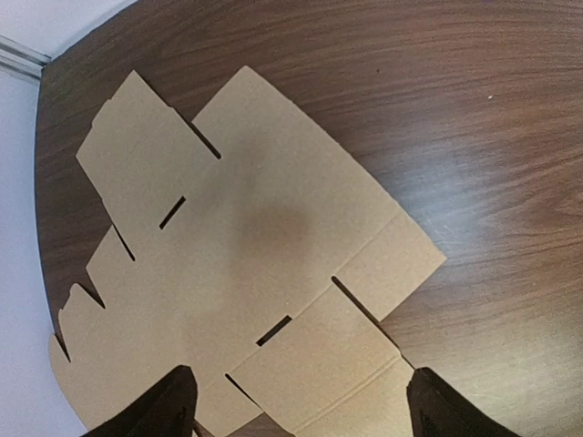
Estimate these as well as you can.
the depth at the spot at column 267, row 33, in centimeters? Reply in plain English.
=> The spot at column 267, row 33 sits 19.8 cm from the camera.
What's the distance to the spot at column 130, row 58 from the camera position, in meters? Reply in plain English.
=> Relative to the camera, the spot at column 130, row 58 sits at a depth of 0.230 m.
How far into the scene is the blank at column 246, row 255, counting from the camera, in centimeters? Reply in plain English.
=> Along the camera's viewing axis, the blank at column 246, row 255 is 19.9 cm out.
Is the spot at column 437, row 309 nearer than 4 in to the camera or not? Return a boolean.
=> false
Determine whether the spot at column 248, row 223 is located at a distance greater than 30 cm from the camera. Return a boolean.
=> false
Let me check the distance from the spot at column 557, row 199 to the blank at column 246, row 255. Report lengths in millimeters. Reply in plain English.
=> In the real scene, the spot at column 557, row 199 and the blank at column 246, row 255 are separated by 218 mm, point to point.
